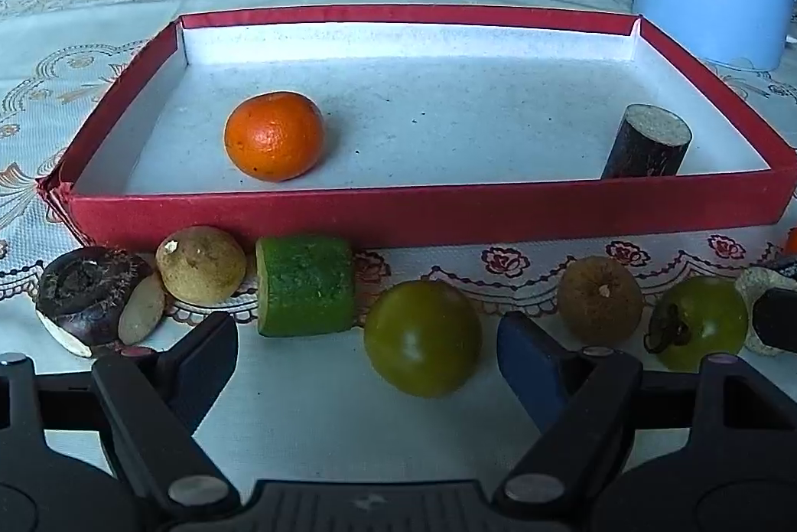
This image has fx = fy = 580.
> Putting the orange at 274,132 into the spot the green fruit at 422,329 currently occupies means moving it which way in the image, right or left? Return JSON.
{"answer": "right"}
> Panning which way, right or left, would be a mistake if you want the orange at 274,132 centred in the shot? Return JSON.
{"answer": "right"}
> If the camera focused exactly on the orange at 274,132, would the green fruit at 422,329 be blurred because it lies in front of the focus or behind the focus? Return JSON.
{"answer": "in front of the focus"}
